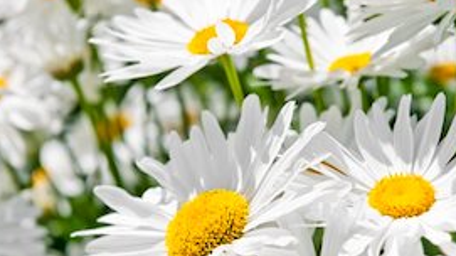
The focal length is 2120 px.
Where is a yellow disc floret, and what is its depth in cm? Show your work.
Position in the image: (206, 224)
Edge pixels: (169, 251), (244, 197)
Span in pixels = √((244 − 169)² + (251 − 197)²) = 92 px
Actual span ≈ 2.5 cm
Depth = focal length × actual span ÷ span in pixels = 2120 × 2.5 ÷ 92 = 57.6 cm
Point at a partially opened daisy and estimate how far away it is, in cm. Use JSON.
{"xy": [199, 216], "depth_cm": 57.3}
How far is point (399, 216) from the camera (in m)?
0.567
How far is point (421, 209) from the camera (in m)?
0.568
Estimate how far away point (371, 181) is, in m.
0.585
